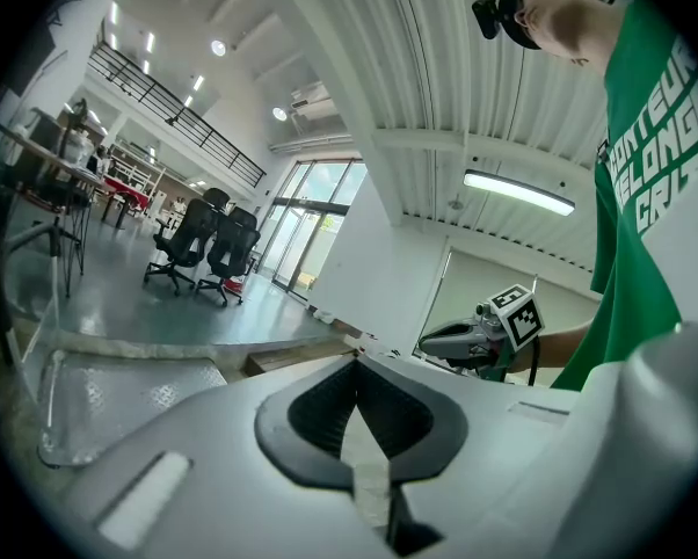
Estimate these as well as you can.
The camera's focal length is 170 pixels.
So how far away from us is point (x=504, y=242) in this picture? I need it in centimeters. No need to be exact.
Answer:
Estimated at 244 centimeters.
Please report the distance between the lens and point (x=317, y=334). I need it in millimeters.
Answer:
Approximately 2506 millimeters.
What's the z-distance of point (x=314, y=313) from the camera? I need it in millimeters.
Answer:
The depth is 3560 millimeters.
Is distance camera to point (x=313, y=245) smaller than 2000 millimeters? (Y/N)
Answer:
N
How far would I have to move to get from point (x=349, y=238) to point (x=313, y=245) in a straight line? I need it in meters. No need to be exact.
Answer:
My estimate is 1.28 meters.
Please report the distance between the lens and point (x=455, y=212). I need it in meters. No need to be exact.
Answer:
Roughly 2.49 meters from the viewpoint.
